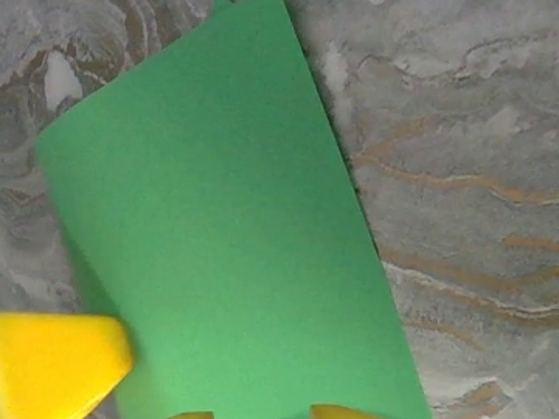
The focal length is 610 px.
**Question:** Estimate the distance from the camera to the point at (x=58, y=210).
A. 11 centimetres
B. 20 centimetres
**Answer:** B

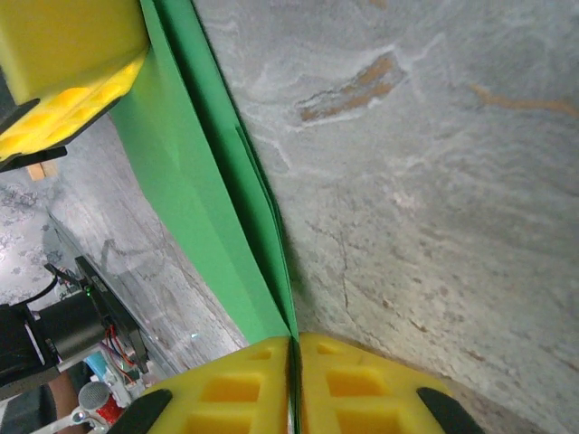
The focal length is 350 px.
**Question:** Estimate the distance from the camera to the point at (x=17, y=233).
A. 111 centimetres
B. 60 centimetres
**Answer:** B

